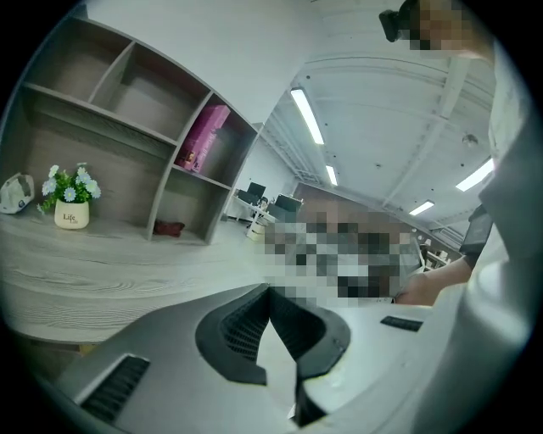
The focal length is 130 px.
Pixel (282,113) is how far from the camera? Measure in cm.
approximately 220.8 centimeters
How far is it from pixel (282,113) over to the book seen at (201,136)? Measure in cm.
approximately 267.9 centimeters
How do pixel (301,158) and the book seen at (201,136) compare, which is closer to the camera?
the book seen at (201,136)
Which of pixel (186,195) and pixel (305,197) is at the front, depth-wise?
pixel (186,195)
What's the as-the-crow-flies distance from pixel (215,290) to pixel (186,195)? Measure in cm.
approximately 41.9 centimeters
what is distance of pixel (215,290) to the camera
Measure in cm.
approximately 32.2 centimeters
